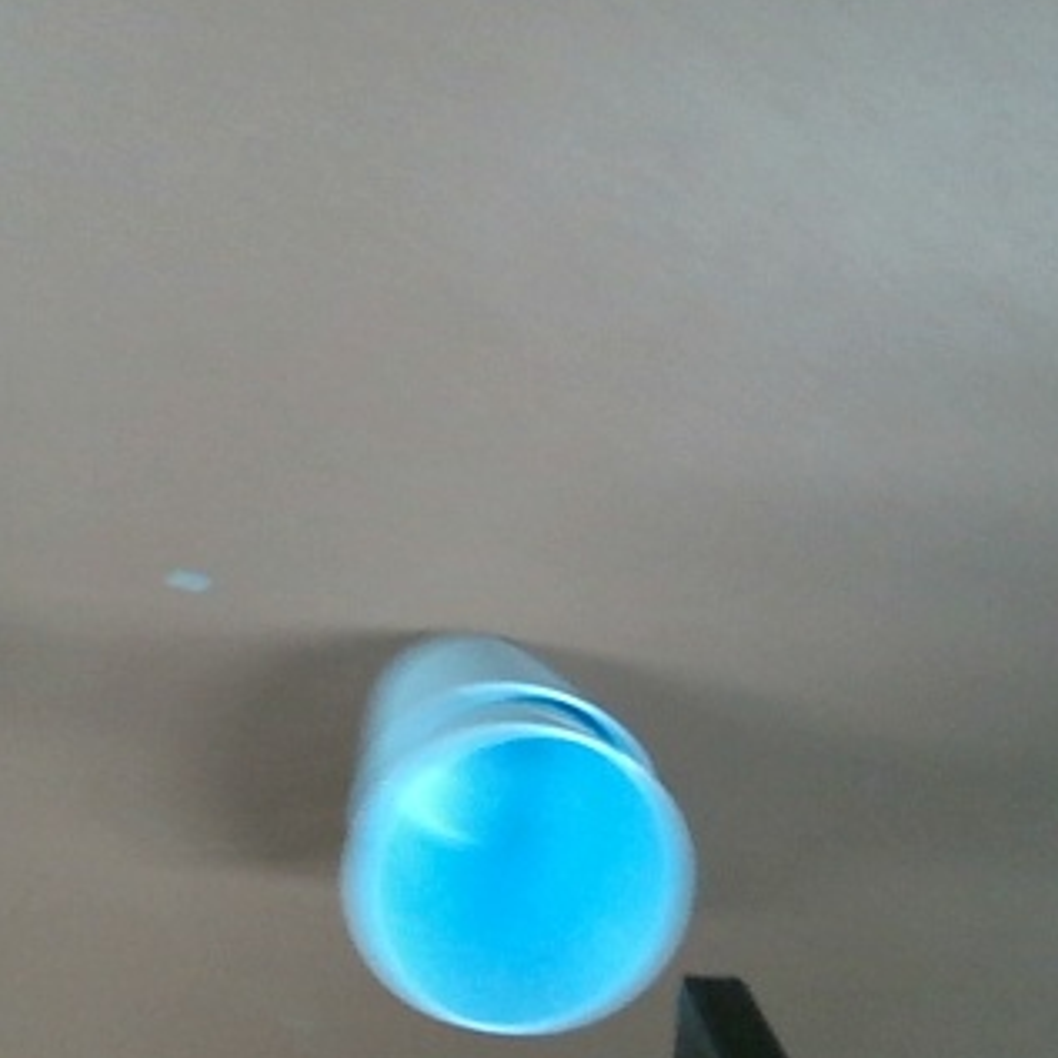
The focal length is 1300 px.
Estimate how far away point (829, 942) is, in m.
0.441
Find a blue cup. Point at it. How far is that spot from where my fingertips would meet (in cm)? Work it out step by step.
Where the fingertips would meet: at (296, 1044), depth ≈ 16.4 cm
Blue cup: at (555, 809), depth ≈ 37.9 cm
Ahead = object depth - fingertip depth = 37.9 - 16.4 = 21.5 cm
Right of the fingertips ≈ 6.2 cm
Down from the fingertips ≈ 1.2 cm
Total distance = sqrt(ahead^2 + right^2 + down^2) = sqrt(21.5^2 + 6.2^2 + 1.2^2) = 22.4 cm
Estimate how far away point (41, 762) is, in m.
0.408
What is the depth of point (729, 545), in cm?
40.6
